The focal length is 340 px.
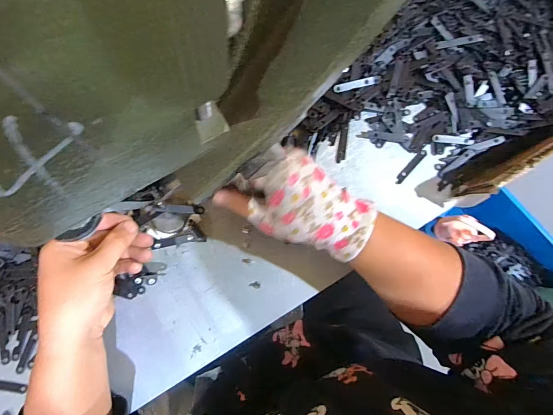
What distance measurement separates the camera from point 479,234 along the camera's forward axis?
977 millimetres

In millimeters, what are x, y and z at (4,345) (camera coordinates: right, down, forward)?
(-272, 138, 310)

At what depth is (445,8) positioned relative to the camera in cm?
42.8

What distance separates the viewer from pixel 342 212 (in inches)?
11.32

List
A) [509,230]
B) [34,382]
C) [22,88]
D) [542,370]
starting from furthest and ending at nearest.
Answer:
[509,230]
[542,370]
[34,382]
[22,88]

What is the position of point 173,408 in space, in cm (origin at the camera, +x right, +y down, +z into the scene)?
(-16.0, 31.0, 50.7)

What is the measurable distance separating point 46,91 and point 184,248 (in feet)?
0.993

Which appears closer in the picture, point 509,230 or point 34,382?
point 34,382

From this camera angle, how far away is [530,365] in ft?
0.915

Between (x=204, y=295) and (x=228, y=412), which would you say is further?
(x=228, y=412)

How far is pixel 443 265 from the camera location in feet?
0.985

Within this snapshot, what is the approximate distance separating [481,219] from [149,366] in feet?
4.017

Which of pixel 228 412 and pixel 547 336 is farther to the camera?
pixel 228 412

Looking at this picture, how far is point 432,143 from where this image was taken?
42.1cm

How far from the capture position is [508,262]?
118.2cm

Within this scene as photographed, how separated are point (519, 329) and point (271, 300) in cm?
21.2

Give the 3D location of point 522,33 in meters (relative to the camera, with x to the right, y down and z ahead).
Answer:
(0.294, -0.210, 0.443)

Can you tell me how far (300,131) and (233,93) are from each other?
0.238m

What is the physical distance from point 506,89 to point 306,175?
312 millimetres

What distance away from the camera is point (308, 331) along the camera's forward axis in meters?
0.493

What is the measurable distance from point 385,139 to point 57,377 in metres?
0.403

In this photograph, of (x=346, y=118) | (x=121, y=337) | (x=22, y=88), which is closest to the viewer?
(x=22, y=88)

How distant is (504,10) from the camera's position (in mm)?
444
